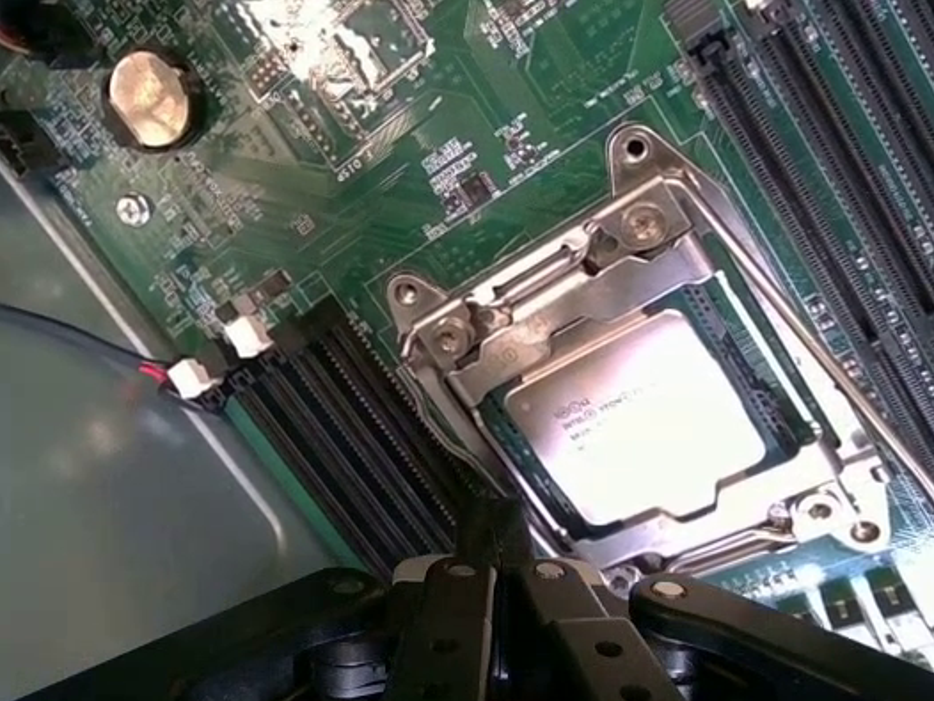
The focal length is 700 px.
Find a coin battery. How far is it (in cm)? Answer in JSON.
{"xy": [153, 98], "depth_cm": 15.1}
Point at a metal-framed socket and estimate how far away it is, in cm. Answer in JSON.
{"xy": [455, 327], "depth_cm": 14.9}
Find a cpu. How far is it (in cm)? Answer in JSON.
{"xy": [650, 414], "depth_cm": 14.3}
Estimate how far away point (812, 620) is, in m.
0.158
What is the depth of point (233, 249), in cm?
16.5
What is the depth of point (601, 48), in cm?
12.8
